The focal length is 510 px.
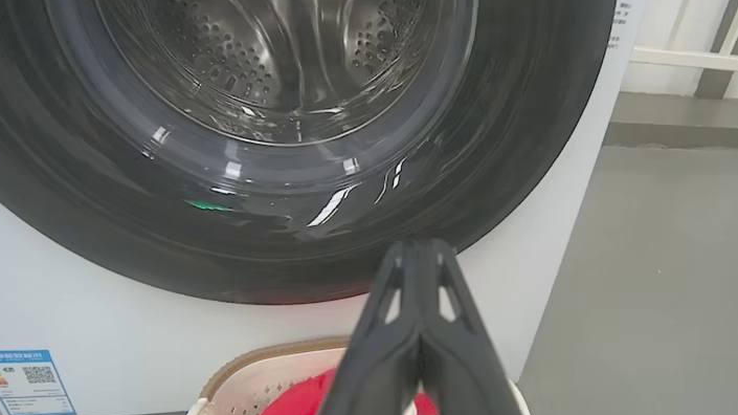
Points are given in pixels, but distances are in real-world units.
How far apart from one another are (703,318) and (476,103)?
0.72 m

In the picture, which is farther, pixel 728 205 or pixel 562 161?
pixel 728 205

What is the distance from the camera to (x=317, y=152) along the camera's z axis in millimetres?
489

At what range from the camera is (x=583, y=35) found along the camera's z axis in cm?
37.0

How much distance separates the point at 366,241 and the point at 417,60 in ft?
0.54

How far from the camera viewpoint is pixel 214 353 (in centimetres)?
56.9

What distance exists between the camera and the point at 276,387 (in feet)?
1.83

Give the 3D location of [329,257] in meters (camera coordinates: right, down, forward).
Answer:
(-0.033, 0.046, 0.464)

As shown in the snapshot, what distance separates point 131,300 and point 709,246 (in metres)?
1.09

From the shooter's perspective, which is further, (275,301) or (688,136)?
(688,136)

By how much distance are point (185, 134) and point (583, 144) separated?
36.9 centimetres

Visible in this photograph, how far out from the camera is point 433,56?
435 millimetres

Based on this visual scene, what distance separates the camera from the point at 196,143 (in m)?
0.47

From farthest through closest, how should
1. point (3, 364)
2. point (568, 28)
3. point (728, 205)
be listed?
point (728, 205), point (3, 364), point (568, 28)

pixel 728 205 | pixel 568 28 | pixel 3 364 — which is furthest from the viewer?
pixel 728 205

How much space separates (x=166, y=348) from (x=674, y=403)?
2.218 feet

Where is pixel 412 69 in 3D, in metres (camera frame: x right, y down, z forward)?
(0.040, -0.120, 0.446)

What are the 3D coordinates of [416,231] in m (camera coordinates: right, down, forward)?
(0.044, 0.022, 0.454)

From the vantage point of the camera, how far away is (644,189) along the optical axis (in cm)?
122.2

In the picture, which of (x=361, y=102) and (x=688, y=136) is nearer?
(x=361, y=102)

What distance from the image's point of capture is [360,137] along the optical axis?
480 millimetres

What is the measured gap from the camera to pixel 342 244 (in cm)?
46.0

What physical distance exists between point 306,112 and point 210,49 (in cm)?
9.5
